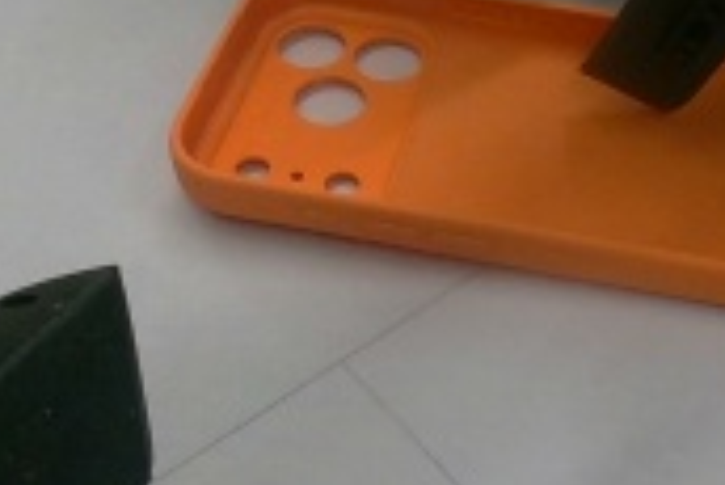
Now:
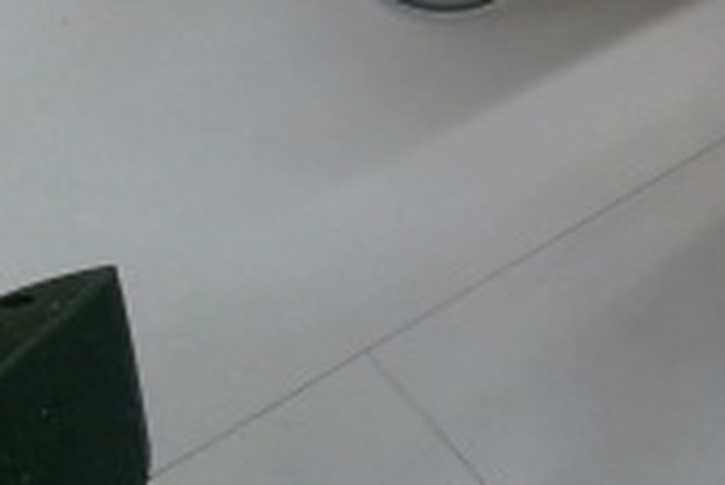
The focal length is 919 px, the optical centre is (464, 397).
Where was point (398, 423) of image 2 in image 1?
[375, 433]
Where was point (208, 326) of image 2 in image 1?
[186, 344]
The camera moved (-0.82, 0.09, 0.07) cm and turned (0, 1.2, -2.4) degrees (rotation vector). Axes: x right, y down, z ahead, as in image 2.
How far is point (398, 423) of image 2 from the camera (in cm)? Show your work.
In image 1: (375, 433)
Lens distortion: small
With the camera's turn undone = (375, 433) rotated by (0, -1.2, 2.4) degrees = (354, 429)
Parallax in x = 354 - 398 = -44 px
Pixels from centre = 354 - 464 = -110 px
Depth = (focal length * move right - pixels from centre * move ahead) / parallax = (919 * (-0.82) - (-110) * 0.07) / (-44) = (-753.58 - (-7.7)) / (-44) = -745.88 / (-44) = 17.0 cm
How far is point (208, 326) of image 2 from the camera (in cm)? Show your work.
In image 1: (186, 344)
Lens distortion: small
With the camera's turn undone = (186, 344) rotated by (0, -1.2, 2.4) degrees = (167, 332)
Parallax in x = 167 - 208 = -41 px
Pixels from centre = 167 - 464 = -297 px
Depth = (focal length * move right - pixels from centre * move ahead) / parallax = (919 * (-0.82) - (-297) * 0.07) / (-41) = (-753.58 - (-20.79)) / (-41) = -732.79 / (-41) = 17.9 cm
